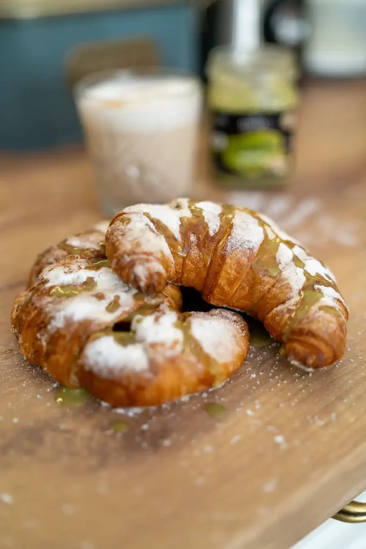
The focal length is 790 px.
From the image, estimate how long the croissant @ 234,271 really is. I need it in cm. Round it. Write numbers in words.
thirteen centimetres

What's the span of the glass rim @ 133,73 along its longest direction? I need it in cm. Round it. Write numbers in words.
nine centimetres

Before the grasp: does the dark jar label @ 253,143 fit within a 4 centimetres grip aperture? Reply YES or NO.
NO

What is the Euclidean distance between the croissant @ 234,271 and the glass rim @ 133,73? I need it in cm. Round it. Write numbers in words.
twenty-five centimetres

